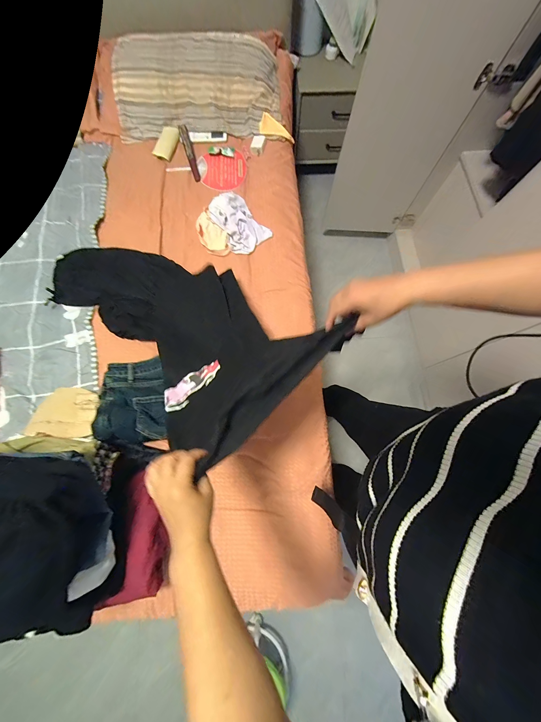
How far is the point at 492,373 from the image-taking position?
2.760 feet

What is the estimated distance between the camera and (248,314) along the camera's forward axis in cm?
68.5

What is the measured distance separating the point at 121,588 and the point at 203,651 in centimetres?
46.5

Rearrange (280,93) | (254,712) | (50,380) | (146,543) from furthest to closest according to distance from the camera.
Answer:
(280,93)
(50,380)
(146,543)
(254,712)

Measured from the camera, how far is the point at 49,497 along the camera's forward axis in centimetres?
41.4

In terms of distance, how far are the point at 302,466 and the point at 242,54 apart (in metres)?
1.66

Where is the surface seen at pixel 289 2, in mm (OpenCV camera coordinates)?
(88, -1647, 1160)

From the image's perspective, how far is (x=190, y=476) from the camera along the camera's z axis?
338mm

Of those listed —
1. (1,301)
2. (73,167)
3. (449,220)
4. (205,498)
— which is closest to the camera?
(205,498)

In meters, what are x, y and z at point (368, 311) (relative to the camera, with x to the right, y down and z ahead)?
(0.145, -0.073, 0.373)

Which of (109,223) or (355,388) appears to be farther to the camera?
(355,388)

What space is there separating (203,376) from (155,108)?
128.1cm

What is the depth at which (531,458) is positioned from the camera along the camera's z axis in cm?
17.0

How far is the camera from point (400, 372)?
4.728ft

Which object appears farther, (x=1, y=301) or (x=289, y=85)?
(x=289, y=85)

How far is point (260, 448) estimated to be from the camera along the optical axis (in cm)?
74.1

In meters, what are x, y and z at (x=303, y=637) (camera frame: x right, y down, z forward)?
(0.146, 1.203, 1.100)

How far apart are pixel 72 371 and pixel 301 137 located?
5.927ft

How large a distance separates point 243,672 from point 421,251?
179.8cm

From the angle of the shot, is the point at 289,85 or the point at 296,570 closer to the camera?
the point at 296,570

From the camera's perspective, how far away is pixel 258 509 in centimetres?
70.2

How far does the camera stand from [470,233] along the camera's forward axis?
1277mm

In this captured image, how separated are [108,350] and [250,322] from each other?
0.50 m
